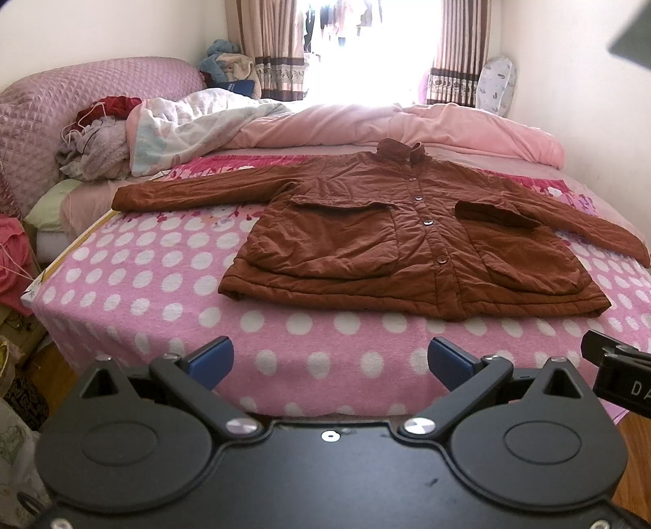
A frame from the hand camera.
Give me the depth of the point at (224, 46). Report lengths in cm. 206.4 cm
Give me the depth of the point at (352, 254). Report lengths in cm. 38.4 cm
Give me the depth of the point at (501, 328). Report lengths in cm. 31.0 cm
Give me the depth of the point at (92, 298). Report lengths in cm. 33.0 cm
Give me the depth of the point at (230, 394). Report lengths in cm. 28.9 cm
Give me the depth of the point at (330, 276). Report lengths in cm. 35.3 cm
